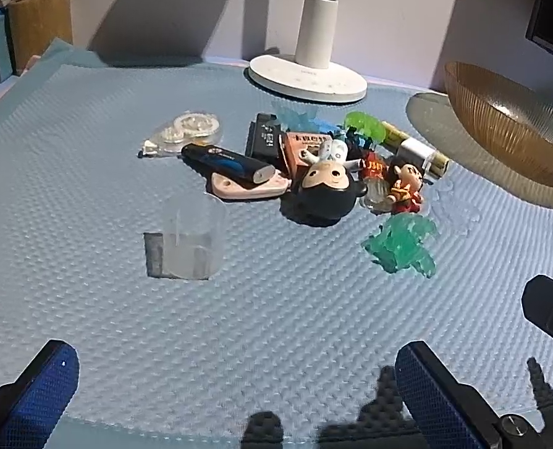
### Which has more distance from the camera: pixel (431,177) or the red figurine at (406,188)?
Farther: pixel (431,177)

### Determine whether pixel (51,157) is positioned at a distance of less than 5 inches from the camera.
no

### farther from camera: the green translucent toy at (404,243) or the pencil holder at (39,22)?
That's the pencil holder.

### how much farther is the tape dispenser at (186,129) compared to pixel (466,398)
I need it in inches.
The tape dispenser at (186,129) is farther by 9.3 inches.

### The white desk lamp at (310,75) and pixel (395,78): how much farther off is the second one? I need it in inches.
Roughly 4.8 inches.

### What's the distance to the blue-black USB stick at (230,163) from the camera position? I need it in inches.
About 10.6 inches.

